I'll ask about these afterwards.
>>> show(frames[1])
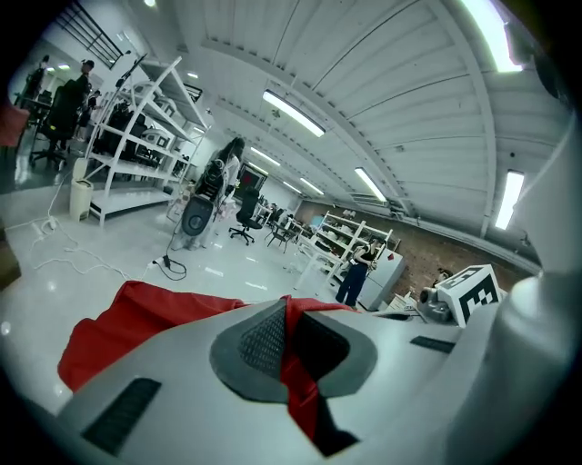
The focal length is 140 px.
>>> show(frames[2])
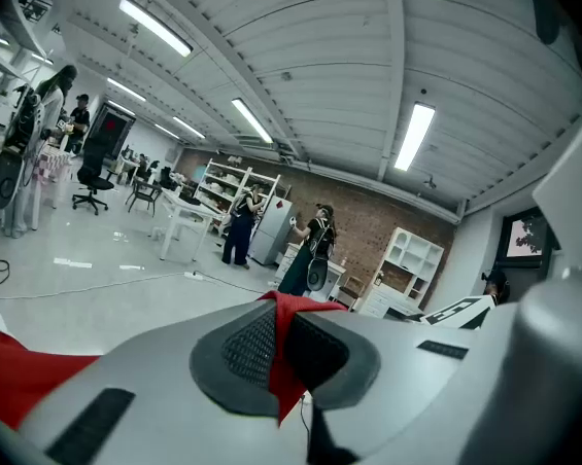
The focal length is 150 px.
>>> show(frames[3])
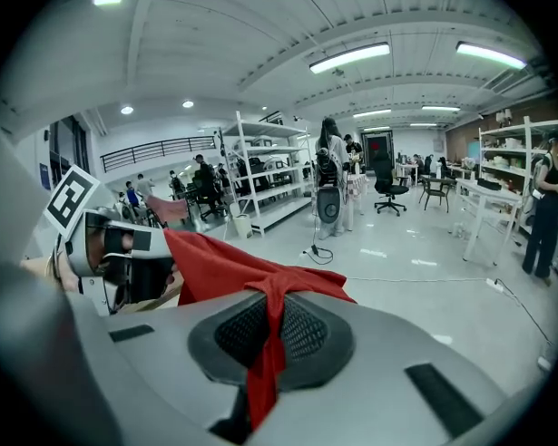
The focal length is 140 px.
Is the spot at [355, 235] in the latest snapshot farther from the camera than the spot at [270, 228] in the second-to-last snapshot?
no
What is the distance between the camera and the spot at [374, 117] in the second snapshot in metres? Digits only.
1.65
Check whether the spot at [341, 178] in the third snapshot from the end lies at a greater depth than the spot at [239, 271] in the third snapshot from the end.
yes
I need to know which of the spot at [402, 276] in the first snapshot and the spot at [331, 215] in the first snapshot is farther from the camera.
spot at [331, 215] in the first snapshot
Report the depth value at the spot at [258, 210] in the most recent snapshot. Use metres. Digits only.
2.04
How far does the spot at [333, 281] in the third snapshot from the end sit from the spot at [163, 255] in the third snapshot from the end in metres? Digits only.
3.64
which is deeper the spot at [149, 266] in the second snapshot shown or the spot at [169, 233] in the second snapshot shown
spot at [169, 233] in the second snapshot shown
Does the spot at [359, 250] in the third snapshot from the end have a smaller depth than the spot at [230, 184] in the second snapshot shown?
yes
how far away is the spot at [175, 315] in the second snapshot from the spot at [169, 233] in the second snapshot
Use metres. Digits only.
0.97
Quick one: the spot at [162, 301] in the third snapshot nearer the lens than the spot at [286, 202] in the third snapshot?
yes
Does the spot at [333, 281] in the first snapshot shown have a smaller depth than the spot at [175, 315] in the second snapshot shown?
no
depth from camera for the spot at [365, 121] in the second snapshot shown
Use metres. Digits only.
1.77
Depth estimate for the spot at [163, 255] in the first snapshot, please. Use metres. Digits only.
1.16
